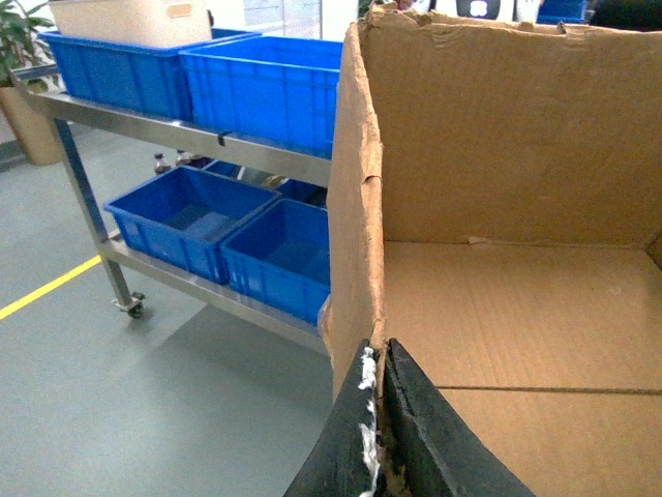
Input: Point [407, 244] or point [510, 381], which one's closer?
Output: point [510, 381]
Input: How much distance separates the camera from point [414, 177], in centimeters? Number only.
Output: 33.7
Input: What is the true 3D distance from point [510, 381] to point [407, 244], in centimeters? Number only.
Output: 14.7
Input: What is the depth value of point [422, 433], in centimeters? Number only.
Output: 7.0
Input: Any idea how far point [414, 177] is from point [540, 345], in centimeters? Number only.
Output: 16.3
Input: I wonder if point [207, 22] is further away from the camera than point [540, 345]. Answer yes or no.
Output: Yes.
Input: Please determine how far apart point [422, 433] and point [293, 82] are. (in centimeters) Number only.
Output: 81.7
